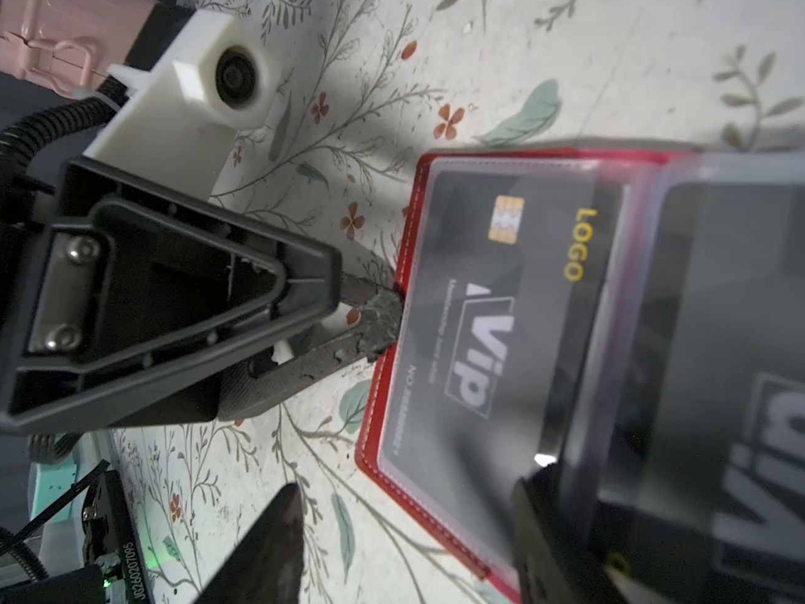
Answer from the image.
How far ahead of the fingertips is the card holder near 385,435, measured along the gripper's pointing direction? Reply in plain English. Around 3.7 cm to go.
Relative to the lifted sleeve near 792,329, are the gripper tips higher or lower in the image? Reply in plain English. The gripper tips are lower in the image.
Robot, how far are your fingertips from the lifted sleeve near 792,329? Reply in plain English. 7.9 cm from the fingertips.
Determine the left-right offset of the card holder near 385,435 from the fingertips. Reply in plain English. I'd say 1.1 cm left.
